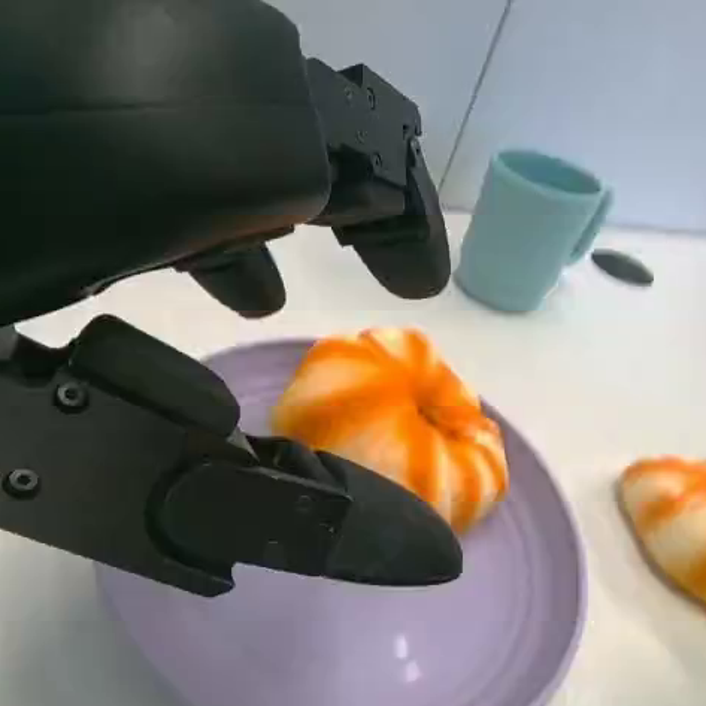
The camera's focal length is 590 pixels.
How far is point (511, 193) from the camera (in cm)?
36.6
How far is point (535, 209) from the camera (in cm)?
36.6
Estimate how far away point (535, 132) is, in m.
0.483
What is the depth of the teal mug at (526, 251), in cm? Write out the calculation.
Actual size ≈ 11.1 cm
Edges: (506, 311), (559, 158)
Size in pixels = √((559 − 506)² + (311 − 158)²) = 162 px
Distance from the camera = focal length × actual size / size in pixels = 590 × 11.1 / 162 = 40.4 cm
